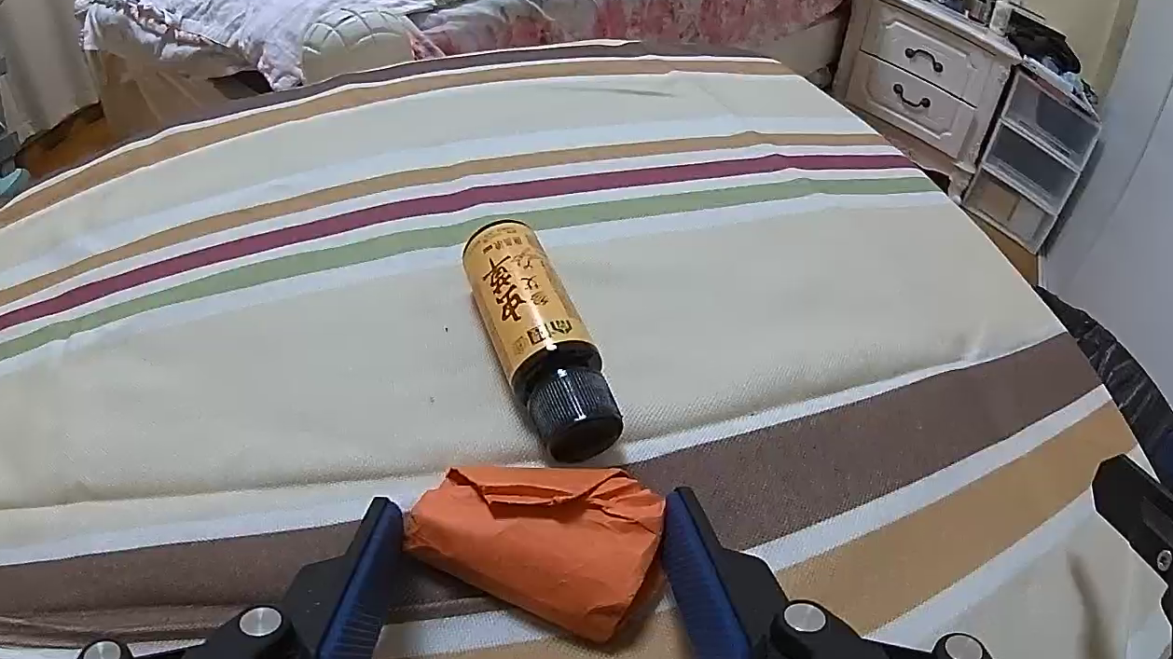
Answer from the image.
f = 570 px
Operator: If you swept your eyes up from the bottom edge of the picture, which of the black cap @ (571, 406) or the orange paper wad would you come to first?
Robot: the orange paper wad
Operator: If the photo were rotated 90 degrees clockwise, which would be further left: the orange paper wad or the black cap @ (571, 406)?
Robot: the orange paper wad
